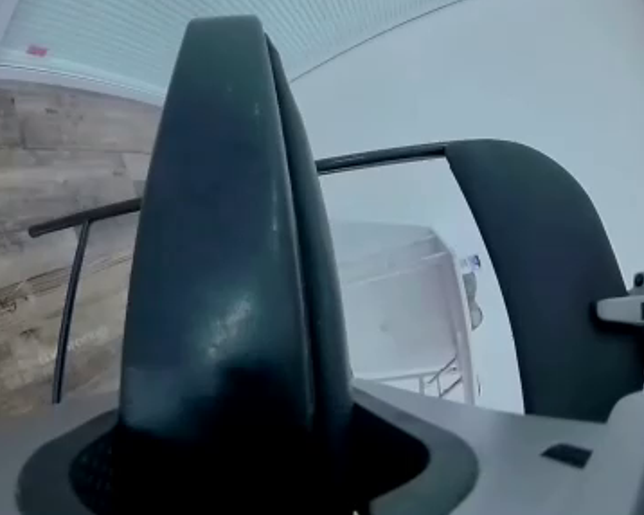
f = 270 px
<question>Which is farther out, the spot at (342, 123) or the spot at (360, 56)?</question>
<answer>the spot at (342, 123)</answer>
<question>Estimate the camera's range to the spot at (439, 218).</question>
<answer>~4.8 ft</answer>
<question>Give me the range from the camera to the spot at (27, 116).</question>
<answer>~1.2 ft</answer>
